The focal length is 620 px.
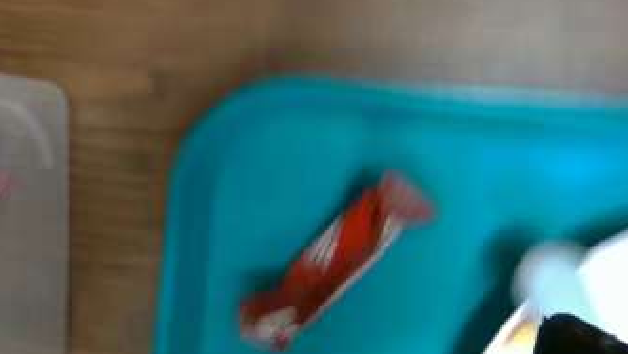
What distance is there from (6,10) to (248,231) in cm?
14.0

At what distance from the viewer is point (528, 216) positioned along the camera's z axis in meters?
0.24

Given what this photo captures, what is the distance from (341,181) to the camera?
9.60 inches

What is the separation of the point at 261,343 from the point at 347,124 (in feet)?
0.31

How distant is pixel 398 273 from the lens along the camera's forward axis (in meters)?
0.25

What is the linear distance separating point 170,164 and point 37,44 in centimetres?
7.7

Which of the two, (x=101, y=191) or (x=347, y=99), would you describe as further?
(x=101, y=191)

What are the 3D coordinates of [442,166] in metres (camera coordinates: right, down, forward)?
(0.047, -0.004, 0.241)

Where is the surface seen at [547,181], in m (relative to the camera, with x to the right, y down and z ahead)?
(0.085, 0.001, 0.240)

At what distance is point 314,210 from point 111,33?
0.11m

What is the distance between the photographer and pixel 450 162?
24.1 cm

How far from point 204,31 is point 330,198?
0.08 metres

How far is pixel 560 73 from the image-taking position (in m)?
0.24

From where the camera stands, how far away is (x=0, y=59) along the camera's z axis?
0.25m

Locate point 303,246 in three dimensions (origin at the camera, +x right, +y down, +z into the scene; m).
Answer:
(-0.005, 0.027, 0.249)

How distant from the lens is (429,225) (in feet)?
0.80

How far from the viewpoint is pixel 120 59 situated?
24.6 centimetres

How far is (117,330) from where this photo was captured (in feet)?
0.86

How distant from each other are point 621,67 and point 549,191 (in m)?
0.05
